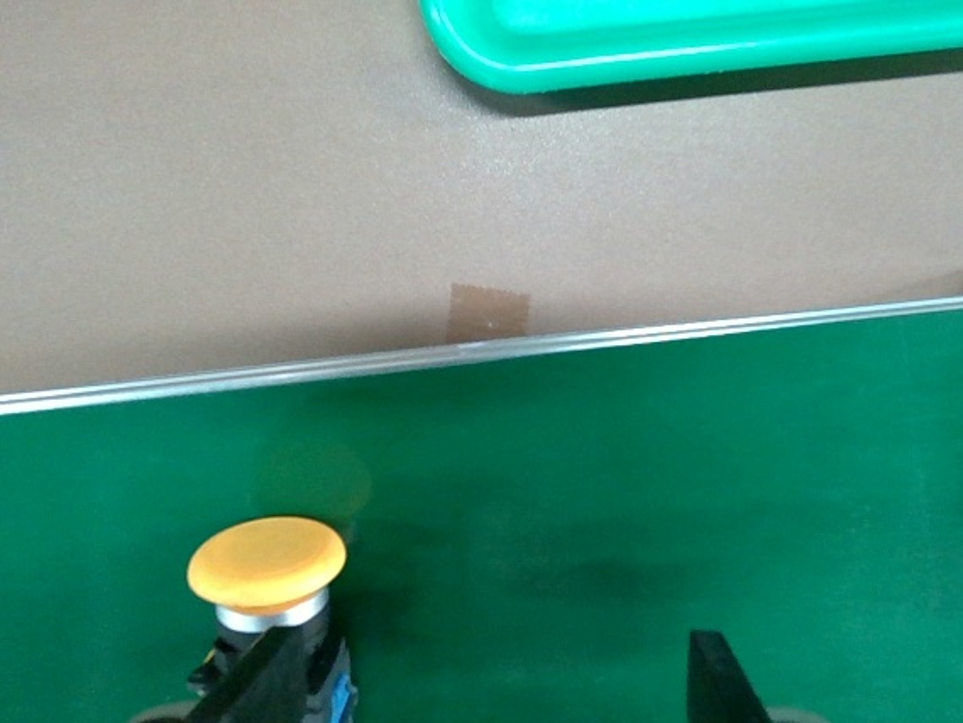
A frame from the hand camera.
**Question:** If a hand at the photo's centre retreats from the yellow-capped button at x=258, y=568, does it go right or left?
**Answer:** right

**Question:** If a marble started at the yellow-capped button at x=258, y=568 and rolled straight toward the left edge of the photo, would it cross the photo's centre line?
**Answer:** no

